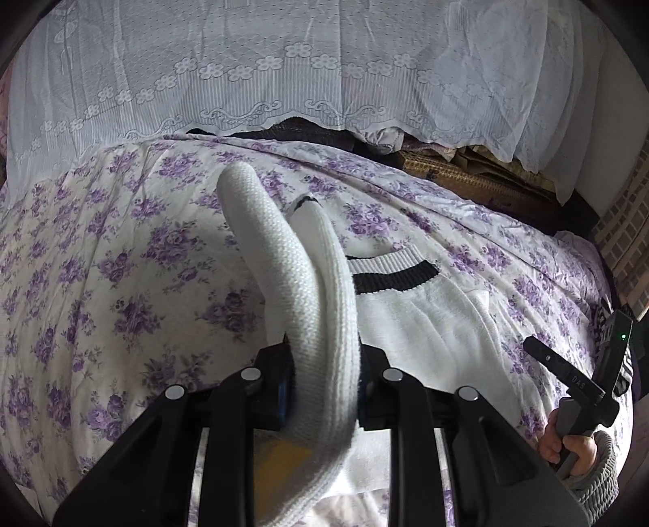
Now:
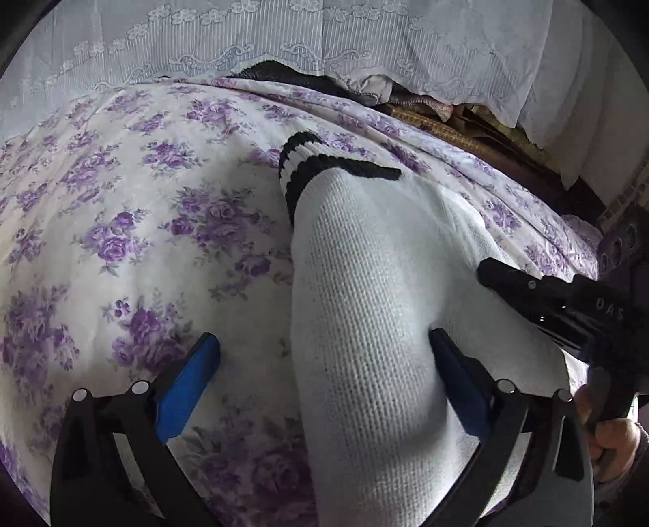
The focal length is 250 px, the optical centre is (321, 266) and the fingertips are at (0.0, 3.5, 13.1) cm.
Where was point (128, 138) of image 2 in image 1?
[200, 215]
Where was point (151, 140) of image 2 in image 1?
[222, 219]
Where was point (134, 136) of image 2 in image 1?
[206, 214]
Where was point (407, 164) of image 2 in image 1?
[421, 226]
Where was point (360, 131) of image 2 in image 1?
[385, 199]
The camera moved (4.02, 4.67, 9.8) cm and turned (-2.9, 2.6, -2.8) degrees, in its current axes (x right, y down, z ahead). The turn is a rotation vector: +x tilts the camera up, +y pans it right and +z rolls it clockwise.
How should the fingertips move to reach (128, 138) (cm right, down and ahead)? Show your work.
Same point in image 1: (200, 215)
Lens distortion: too large to triangulate
Estimated depth ≈ 17.4 cm
Right of the camera ≈ -20.0 cm
Down from the camera ≈ -13.4 cm
Offset = (right, down, depth) - fingertips = (-20.0, -13.4, 17.4) - (0.0, 3.5, 13.1) = (-20.0, -16.9, 4.3) cm
Between the fingers? no
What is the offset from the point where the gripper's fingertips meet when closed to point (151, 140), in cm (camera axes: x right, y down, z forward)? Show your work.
Same point in image 1: (222, 219)
Lens distortion: too large to triangulate
Estimated depth ≈ 18.1 cm
Right of the camera ≈ -16.8 cm
Down from the camera ≈ -12.5 cm
Offset = (right, down, depth) - fingertips = (-16.8, -12.5, 18.1) - (0.0, 3.5, 13.1) = (-16.8, -16.0, 5.0) cm
Between the fingers? no
